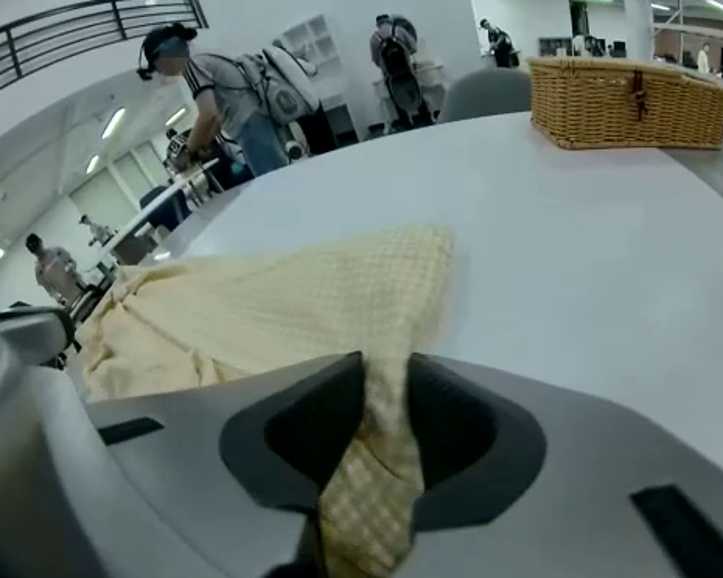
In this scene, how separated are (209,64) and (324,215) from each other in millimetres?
1080

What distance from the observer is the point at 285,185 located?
0.390 meters

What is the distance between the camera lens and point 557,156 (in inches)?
7.05

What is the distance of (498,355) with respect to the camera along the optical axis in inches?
4.29

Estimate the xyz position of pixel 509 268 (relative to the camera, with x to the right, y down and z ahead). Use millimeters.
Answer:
(96, -11, 135)

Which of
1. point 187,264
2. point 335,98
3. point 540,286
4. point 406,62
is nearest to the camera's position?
point 540,286

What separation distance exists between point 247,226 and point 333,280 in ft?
0.742

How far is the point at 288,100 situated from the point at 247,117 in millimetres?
204

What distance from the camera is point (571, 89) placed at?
12.5 cm

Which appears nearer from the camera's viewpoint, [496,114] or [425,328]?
[425,328]

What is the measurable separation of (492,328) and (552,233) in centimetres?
9.0

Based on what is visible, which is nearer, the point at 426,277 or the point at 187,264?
the point at 426,277

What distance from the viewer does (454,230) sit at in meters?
0.173

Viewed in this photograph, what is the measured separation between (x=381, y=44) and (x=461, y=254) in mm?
2962

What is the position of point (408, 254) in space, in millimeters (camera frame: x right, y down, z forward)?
(33, -25, 165)

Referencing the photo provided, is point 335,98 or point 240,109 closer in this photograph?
point 240,109

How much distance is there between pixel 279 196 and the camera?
36.1cm

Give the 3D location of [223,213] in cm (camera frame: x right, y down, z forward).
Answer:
(-27.7, -13.8, 41.9)

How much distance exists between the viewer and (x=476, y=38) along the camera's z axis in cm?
170.9

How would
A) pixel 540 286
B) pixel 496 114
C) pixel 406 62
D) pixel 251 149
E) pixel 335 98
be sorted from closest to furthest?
pixel 540 286
pixel 496 114
pixel 251 149
pixel 406 62
pixel 335 98

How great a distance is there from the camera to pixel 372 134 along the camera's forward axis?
9.699 feet

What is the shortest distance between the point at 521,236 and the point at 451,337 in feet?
0.307

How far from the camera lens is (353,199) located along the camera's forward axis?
265 mm
